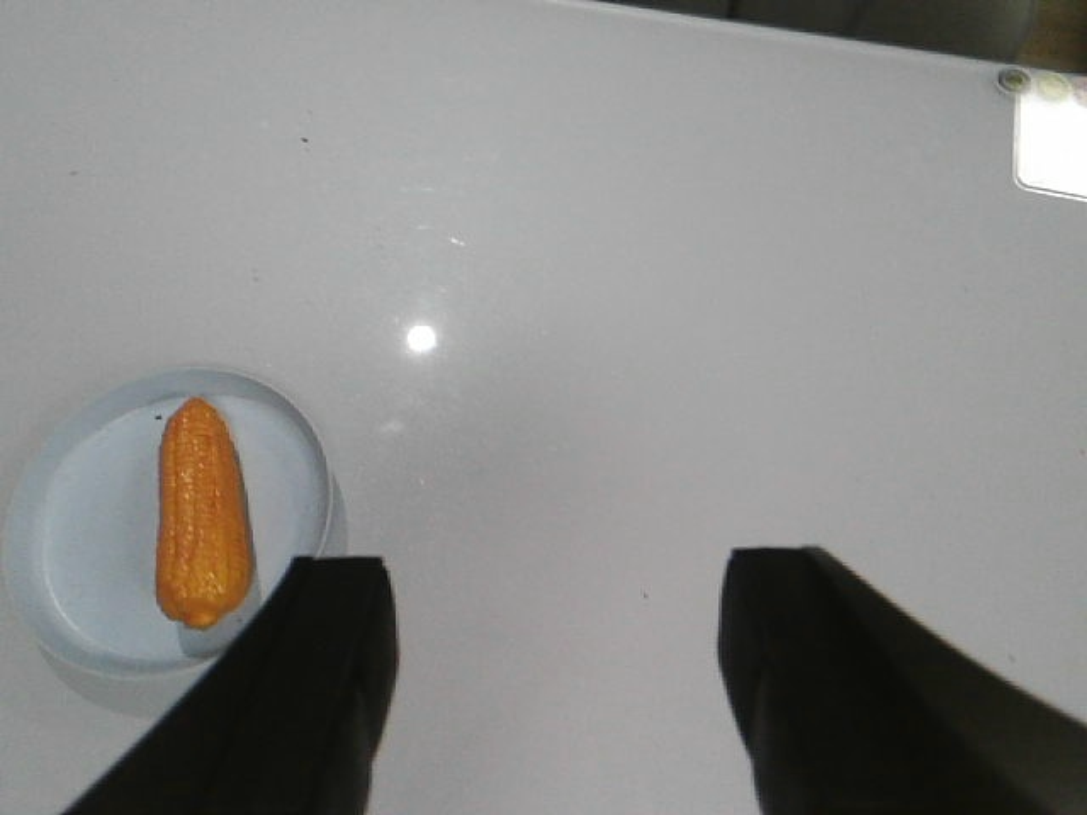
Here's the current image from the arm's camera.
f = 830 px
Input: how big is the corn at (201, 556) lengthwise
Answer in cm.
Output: 13.1 centimetres.
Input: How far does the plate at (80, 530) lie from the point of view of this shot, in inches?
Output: 19.6 inches.
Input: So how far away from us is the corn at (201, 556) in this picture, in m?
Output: 0.450 metres.
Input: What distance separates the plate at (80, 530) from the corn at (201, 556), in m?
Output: 0.101 metres.
